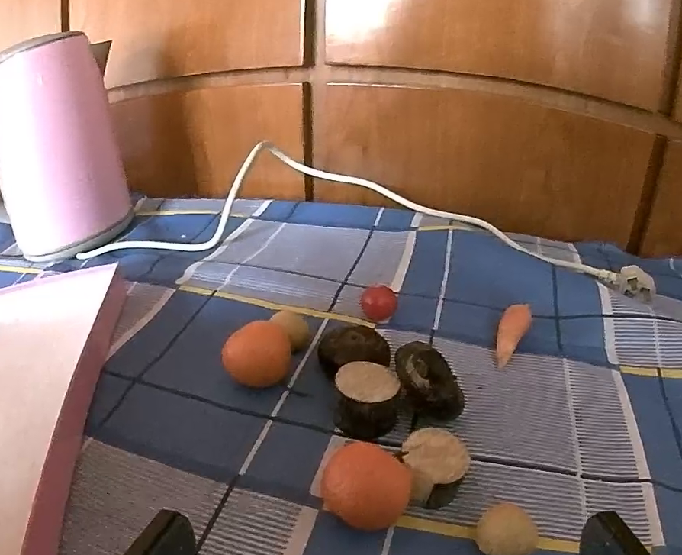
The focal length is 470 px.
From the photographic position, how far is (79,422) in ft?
0.750

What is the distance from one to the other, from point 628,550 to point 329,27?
52.9 cm

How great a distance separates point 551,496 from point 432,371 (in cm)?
9.0

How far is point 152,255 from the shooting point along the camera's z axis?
0.428 meters

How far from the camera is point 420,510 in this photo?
19.6 cm

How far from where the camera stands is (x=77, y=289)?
1.157 feet

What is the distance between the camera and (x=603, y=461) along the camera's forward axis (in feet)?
0.713

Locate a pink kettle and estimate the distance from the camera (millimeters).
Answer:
(53, 147), 407 millimeters

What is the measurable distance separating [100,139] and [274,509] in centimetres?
42.4

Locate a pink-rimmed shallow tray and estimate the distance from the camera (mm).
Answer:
[84,369], 249 mm

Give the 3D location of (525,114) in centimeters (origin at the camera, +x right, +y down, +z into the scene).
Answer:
(19.0, -18.3, 45.8)

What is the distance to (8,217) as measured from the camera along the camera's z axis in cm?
44.2

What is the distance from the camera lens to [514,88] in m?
0.451

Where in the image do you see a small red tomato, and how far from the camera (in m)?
(380,301), 0.336 m

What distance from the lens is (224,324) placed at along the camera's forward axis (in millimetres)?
334

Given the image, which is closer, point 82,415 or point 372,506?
point 372,506

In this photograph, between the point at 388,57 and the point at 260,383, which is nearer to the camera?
the point at 260,383

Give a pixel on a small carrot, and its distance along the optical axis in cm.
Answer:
(512, 330), 31.1 cm

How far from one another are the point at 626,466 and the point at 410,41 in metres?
0.444

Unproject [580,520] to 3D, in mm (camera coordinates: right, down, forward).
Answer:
(118, 115, 185)

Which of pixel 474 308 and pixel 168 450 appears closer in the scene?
pixel 168 450
